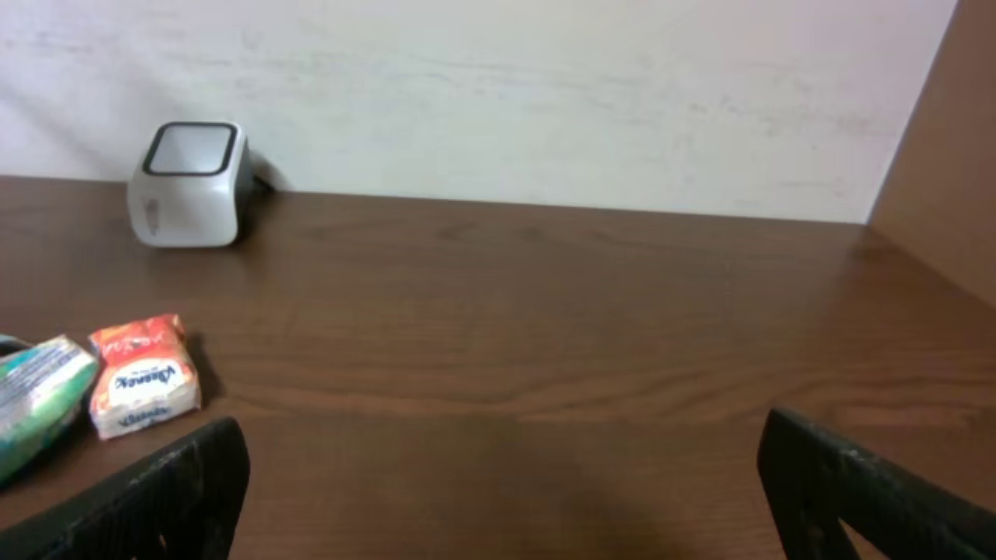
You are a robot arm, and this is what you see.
- Sideways distance, fingertips to the snack bag at (147, 391)?
- 194 mm left
- Determine the left-right offset of the green packet from the fingertips.
- 231 mm left
- How much more forward travel do the fingers need to be level with the green packet?
- 140 mm
- What's the approach-axis offset to the snack bag at (147, 391) from the fingertips?
- 154 mm
